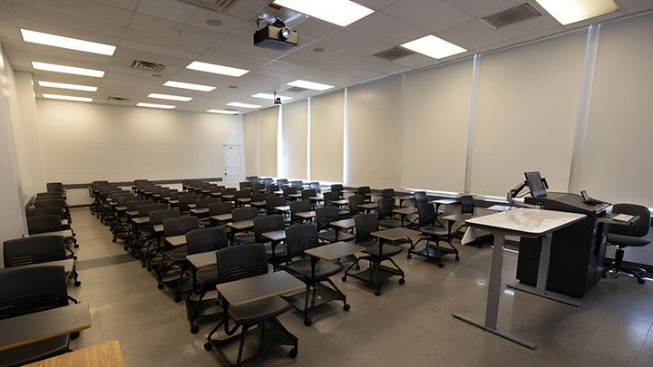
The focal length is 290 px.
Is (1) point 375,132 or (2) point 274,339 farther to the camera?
(1) point 375,132

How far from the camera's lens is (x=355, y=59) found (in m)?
5.90

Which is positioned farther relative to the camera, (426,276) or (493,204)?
(493,204)

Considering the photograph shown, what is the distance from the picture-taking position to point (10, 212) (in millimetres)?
3467

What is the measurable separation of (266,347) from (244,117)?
1262 centimetres

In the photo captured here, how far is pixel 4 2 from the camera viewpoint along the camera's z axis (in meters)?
3.57

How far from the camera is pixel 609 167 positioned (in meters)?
4.52

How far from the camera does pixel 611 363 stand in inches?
97.0

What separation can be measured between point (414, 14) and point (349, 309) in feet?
13.2

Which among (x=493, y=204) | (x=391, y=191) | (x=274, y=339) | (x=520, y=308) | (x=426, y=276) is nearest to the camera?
(x=274, y=339)

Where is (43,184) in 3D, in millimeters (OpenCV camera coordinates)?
(-8057, 26, 8117)

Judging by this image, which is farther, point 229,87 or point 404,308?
point 229,87

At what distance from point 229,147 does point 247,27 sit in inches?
388

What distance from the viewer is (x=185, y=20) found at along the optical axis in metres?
4.09

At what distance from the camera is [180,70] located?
6.50 meters

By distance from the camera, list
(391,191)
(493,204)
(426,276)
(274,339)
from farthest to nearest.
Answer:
(391,191) → (493,204) → (426,276) → (274,339)

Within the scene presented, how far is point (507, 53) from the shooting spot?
551 cm

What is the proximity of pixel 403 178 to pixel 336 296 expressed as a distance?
14.9 feet

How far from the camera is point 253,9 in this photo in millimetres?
3803

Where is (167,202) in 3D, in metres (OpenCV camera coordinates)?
(-4.48, 0.54, 8.04)

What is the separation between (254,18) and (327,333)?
418 centimetres

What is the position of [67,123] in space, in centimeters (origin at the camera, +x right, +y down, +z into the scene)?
(-910, -210, 1003)

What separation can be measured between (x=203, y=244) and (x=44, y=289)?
144cm
